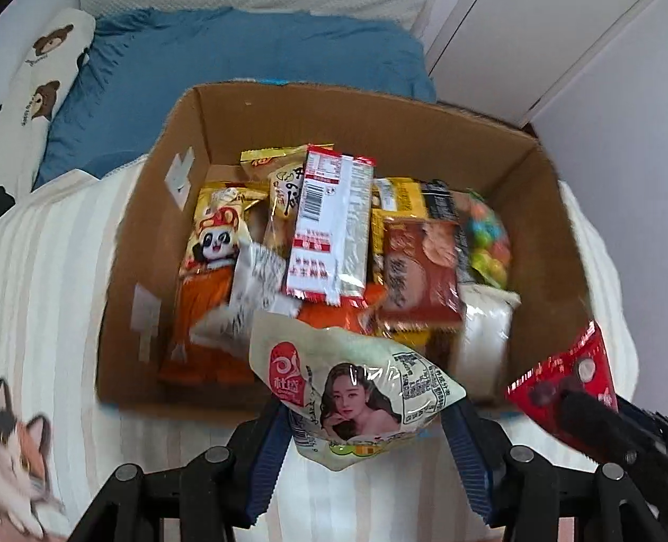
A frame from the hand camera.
camera depth of the blue bedding at (238, 47) (cm): 89
camera depth of the open cardboard box at (163, 243) (cm): 24
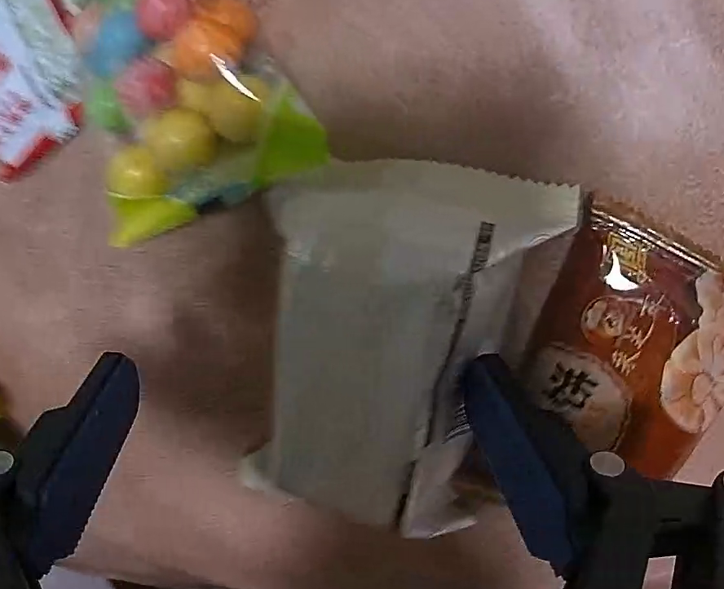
camera depth of the brown packet at (646, 341) (cm): 11
camera depth of point (677, 103) (cm): 11
